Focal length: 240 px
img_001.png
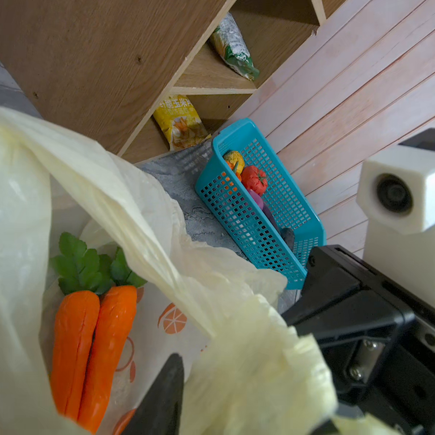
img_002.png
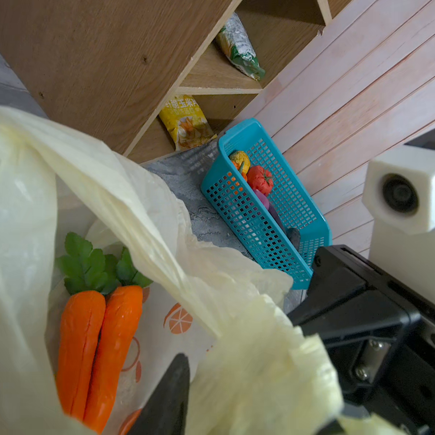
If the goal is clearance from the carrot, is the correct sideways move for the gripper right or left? right
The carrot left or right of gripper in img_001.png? left
